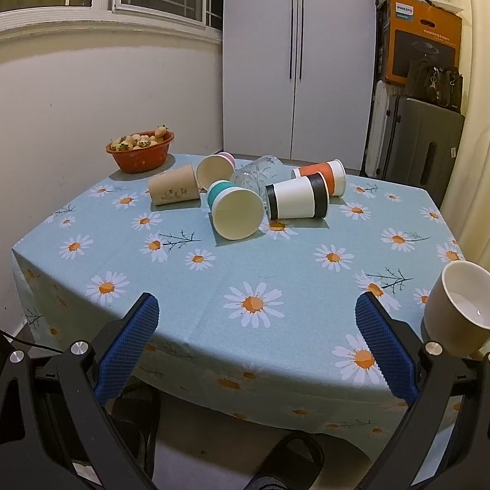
<question>Suppose the beige mug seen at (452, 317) and the brown paper cup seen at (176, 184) were aligned directly in front of the lens, one behind the other. Which would hide the other, the brown paper cup or the beige mug? Return JSON.</question>
<answer>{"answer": "the beige mug"}</answer>
<question>In a mirror-image copy of the picture, is the beige mug farther right than the brown paper cup? Return JSON.</question>
<answer>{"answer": "no"}</answer>
<question>Seen from the camera, in which direction would pushing the brown paper cup sideways never bring it nearer to the beige mug: left or right? Return JSON.</question>
<answer>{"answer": "left"}</answer>
<question>With depth measured from the camera, does `depth(the beige mug) > depth(the brown paper cup)` hold? Return JSON.</question>
<answer>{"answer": "no"}</answer>
<question>Trimming the image from the bottom edge upward, which of the brown paper cup or the beige mug stays visible longer? Return JSON.</question>
<answer>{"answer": "the brown paper cup"}</answer>
